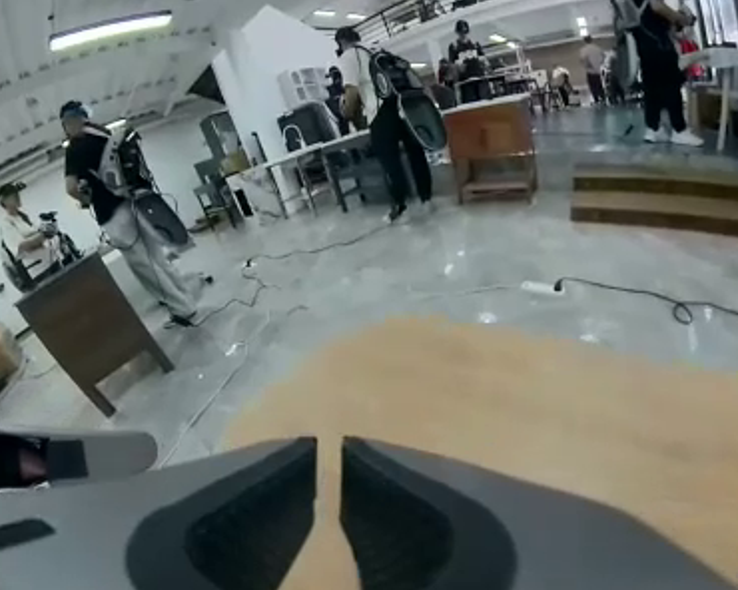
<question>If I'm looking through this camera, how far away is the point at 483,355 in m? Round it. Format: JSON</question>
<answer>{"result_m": 0.4}</answer>
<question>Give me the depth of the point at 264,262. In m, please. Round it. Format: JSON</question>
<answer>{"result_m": 2.5}</answer>
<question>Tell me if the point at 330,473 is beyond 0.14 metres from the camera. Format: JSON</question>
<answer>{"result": true}</answer>
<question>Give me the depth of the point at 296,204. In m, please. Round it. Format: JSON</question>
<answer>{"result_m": 3.9}</answer>
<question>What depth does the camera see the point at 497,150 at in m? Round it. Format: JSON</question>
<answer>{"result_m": 1.9}</answer>
